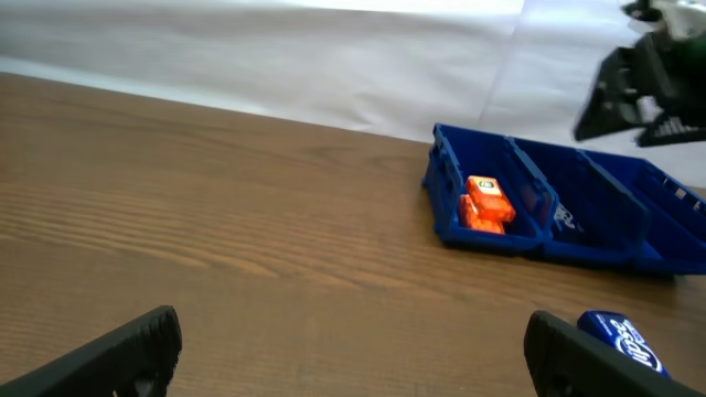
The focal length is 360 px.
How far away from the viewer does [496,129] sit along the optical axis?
588 millimetres

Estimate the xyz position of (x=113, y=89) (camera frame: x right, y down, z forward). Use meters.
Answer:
(-0.385, -0.182, 0.588)

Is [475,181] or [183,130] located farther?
[183,130]

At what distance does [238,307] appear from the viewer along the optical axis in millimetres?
282

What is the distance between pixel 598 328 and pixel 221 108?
0.577m

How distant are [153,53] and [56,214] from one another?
1.083 feet

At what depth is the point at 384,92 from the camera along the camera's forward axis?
56.6cm

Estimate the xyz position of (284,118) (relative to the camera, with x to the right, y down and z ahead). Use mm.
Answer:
(-102, -135, 598)

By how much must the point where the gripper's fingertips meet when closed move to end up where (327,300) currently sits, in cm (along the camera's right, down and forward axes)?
(-1.6, 5.0, 20.6)

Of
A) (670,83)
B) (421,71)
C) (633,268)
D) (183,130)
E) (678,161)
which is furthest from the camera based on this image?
(678,161)

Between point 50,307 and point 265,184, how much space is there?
23.1 cm

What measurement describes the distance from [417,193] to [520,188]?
12.3 centimetres

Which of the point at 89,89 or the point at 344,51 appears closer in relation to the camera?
the point at 344,51

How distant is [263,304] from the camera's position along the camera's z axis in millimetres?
288

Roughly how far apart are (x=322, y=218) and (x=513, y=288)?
20.7cm

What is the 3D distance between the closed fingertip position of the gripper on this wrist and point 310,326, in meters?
0.194

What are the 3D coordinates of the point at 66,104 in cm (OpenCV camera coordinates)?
(-40.9, -14.0, 52.1)

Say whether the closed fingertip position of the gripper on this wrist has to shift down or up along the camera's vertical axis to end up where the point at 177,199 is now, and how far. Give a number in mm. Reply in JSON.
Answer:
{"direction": "up", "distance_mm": 36}

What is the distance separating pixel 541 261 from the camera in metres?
0.392

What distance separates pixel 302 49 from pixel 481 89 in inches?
11.14

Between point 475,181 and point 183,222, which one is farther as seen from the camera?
point 475,181

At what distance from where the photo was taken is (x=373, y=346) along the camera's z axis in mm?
272

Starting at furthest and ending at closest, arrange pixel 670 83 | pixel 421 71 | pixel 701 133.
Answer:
pixel 421 71
pixel 701 133
pixel 670 83

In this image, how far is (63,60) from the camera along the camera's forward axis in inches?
22.33

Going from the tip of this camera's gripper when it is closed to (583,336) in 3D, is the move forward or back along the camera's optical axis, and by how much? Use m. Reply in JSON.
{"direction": "back", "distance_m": 0.021}

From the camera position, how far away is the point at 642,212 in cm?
35.7

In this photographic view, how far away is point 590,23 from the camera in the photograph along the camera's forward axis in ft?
1.642
